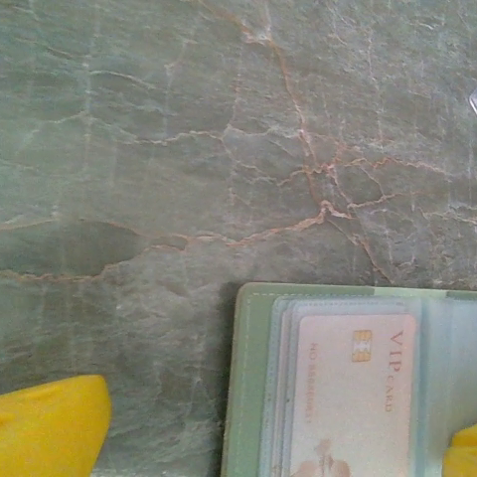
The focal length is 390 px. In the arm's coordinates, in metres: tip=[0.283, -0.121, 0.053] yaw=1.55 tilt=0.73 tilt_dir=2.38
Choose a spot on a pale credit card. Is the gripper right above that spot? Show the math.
Pale credit card: at (355, 360)
Where the gripper would land: (237, 351)
Error right in the image ≈ 0.041 m
Error up in the image ≈ -0.006 m
Image right, in the arm's axes = (cos(yaw), sin(yaw)) = (cos(1.55), sin(1.55)) = (0.021, 1.000)
Image up, in the arm's axes = (-sin(yaw), cos(yaw)) = (-1.000, 0.021)
Move = error right · image right + error up · image up = 0.041 · (0.021, 1.000) + (-0.006) · (-1.000, 0.021) = (0.007, 0.041) m
Goal = tip + move = (0.283, -0.121) + (0.007, 0.041) = (0.290, -0.080) m
Distance to move = √(0.007² + 0.041²) = 0.042 m
Lined up (within 0.02 m)? 0.042 ≥ 0.02, so no
